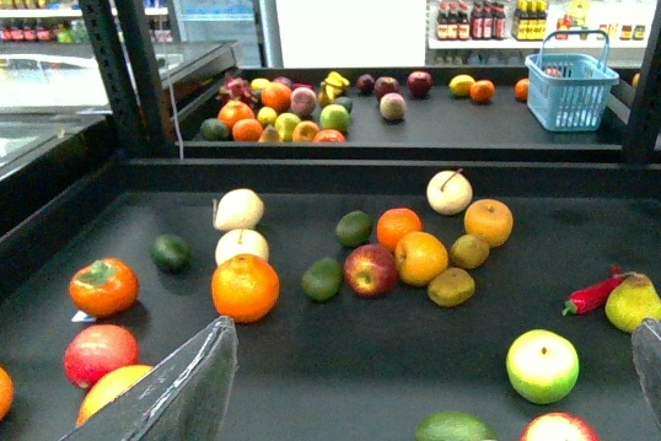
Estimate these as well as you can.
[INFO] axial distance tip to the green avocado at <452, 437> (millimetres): 248
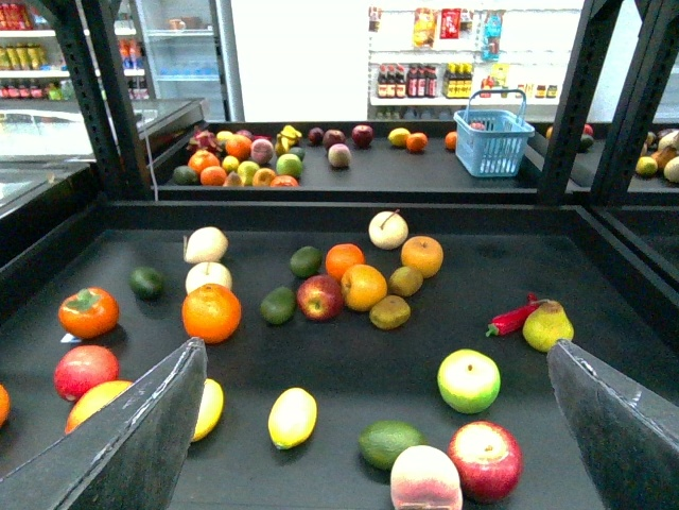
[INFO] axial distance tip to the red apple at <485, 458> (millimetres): 212
